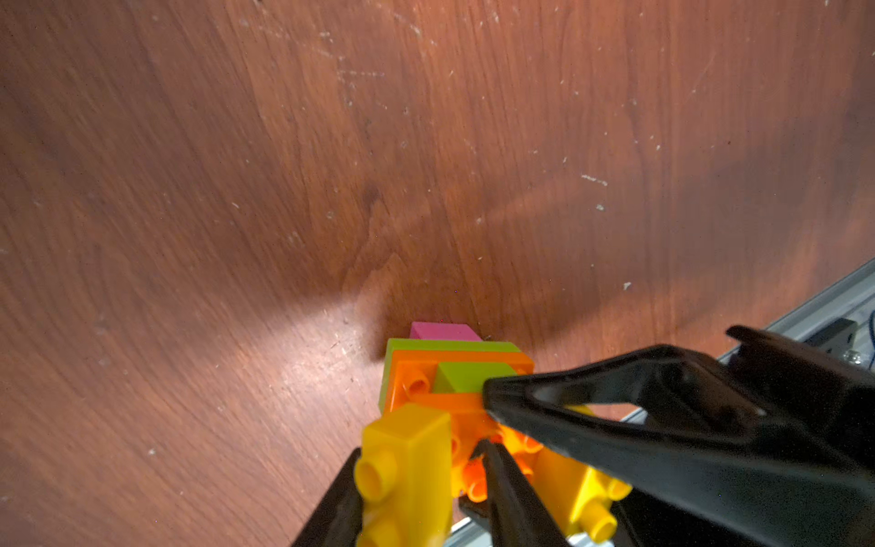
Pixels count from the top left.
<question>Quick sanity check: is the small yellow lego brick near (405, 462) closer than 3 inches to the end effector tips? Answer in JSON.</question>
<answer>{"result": true}</answer>
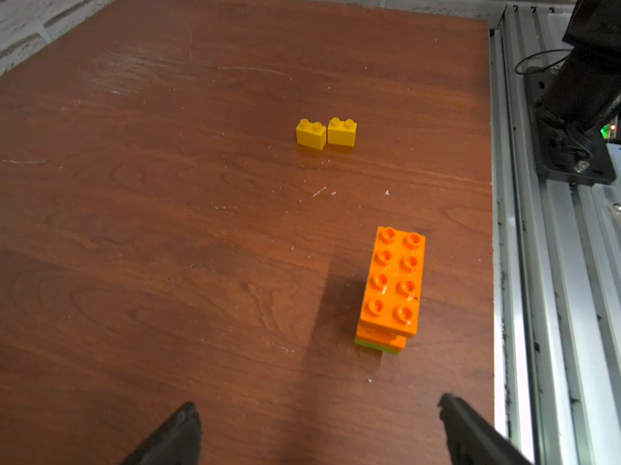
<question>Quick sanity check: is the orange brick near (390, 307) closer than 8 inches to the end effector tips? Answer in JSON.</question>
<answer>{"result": true}</answer>
